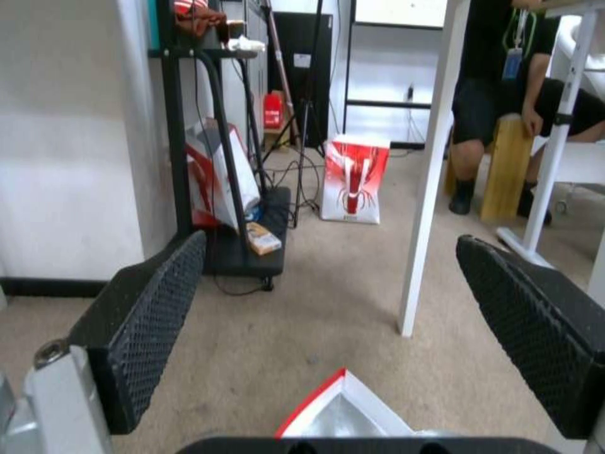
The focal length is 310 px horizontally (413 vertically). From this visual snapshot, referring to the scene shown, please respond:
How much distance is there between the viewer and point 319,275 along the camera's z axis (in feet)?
3.750

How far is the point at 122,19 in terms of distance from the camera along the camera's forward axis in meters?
0.787

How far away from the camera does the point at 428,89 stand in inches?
109.34

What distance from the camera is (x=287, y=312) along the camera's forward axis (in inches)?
38.29

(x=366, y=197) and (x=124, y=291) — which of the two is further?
(x=366, y=197)

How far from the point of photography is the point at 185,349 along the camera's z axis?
2.719ft

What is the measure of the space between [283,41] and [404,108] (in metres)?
1.142

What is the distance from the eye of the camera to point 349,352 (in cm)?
84.5

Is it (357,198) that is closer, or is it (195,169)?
(195,169)

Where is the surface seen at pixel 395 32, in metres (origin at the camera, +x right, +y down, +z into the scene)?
(0.791, -1.256, 2.618)

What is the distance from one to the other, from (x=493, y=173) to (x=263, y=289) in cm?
131.1

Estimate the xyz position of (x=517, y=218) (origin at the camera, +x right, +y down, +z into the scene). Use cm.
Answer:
(118.7, -3.4, 167.8)

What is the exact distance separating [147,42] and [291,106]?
6.006ft

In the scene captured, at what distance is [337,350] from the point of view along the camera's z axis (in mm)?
849

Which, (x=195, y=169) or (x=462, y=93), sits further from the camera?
(x=462, y=93)

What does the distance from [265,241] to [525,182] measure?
4.962 ft

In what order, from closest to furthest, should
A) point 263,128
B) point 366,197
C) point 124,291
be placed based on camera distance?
1. point 124,291
2. point 366,197
3. point 263,128

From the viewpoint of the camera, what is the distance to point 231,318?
3.075 feet

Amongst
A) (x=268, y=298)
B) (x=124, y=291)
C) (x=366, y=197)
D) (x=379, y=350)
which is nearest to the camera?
(x=124, y=291)

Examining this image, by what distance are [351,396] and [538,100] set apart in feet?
5.673

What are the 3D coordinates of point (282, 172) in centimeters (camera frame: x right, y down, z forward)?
(-14.4, -27.6, 208.5)

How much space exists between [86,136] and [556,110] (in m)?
1.951

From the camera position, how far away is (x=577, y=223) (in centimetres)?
164.2
